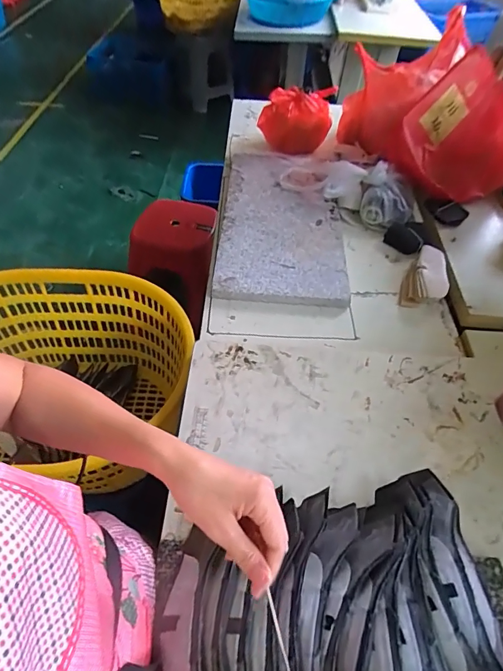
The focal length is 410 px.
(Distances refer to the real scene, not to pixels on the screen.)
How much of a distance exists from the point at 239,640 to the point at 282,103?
1272mm

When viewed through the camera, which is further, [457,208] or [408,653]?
[457,208]

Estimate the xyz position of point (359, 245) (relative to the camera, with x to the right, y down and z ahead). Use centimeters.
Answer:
(26.9, -22.4, 101.9)

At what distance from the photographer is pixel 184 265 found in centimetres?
147.4

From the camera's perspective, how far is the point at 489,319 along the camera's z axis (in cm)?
83.4

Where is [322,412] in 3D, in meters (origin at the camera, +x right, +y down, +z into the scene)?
(0.118, 0.128, 0.679)

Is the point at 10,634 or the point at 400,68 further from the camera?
the point at 400,68

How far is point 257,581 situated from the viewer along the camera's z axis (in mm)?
327

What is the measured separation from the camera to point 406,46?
177.7 cm

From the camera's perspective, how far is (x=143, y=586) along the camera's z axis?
456mm

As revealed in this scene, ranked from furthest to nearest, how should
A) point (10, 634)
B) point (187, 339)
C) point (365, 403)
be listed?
point (187, 339), point (365, 403), point (10, 634)

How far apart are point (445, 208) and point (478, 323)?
34.7 centimetres

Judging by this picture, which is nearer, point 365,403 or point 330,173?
point 365,403

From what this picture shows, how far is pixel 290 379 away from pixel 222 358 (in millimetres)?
128

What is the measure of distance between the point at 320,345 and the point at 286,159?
718 millimetres

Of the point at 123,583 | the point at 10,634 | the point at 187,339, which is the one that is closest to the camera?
the point at 10,634

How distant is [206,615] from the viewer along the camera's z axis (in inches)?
17.35

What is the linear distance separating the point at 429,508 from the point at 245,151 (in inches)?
47.78

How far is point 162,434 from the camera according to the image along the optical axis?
14.79 inches

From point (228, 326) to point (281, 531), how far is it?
1.781 feet

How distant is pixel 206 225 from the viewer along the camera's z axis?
58.26 inches

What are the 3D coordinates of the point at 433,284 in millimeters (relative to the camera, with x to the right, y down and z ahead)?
(395, -112, 887)

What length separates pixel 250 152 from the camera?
1344 millimetres
